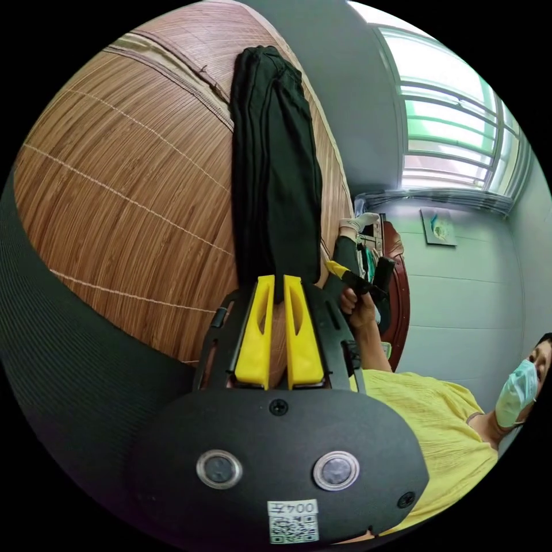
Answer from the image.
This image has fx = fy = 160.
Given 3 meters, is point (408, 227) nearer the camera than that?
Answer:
yes
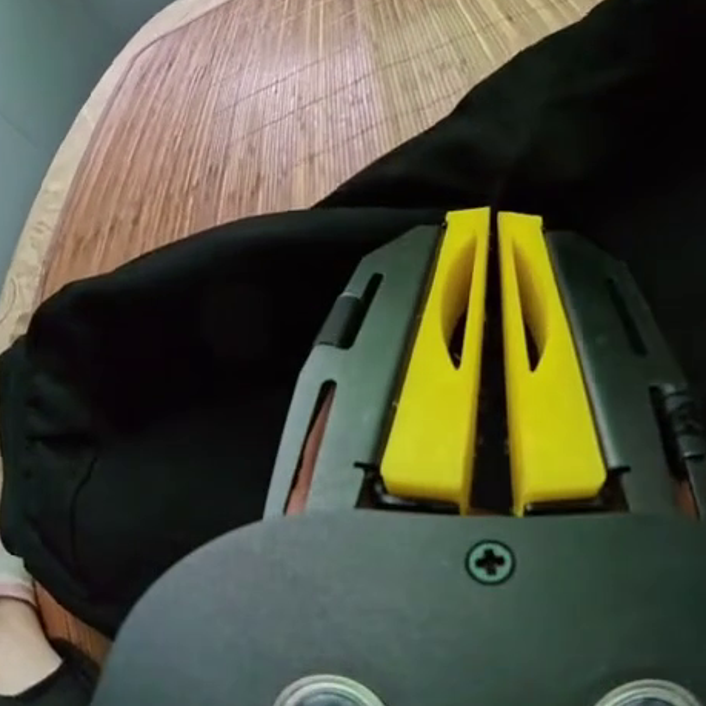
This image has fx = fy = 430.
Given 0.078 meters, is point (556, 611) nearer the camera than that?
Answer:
yes
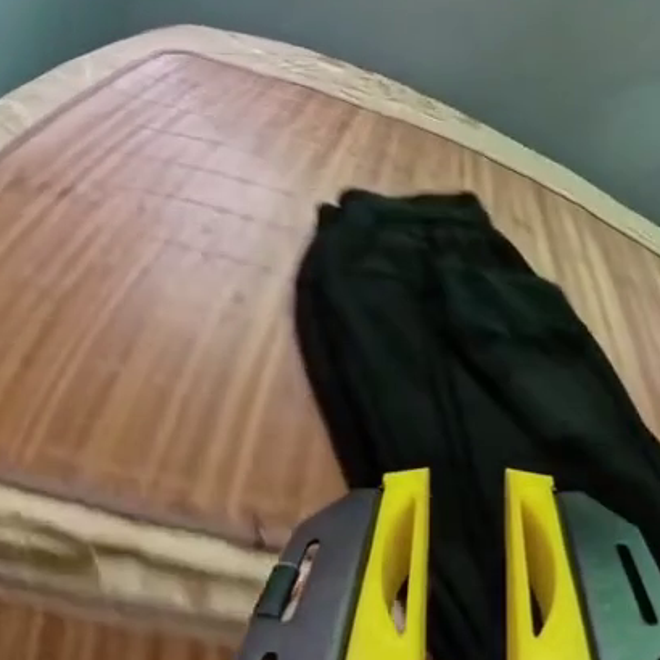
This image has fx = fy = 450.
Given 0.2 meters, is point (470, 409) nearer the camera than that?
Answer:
no
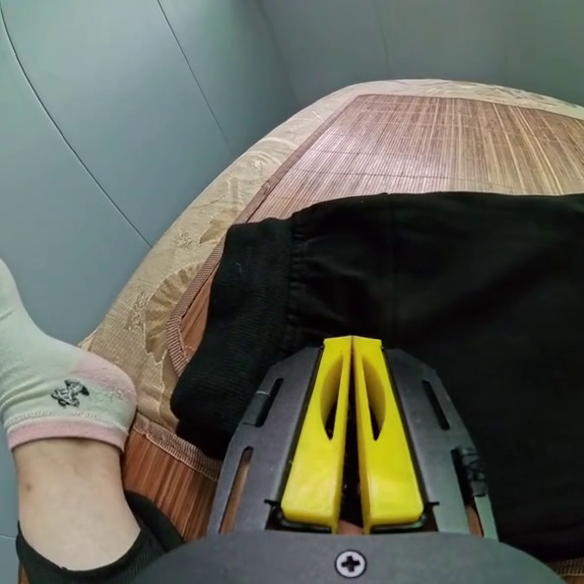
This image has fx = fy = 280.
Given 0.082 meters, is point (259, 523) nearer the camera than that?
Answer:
yes
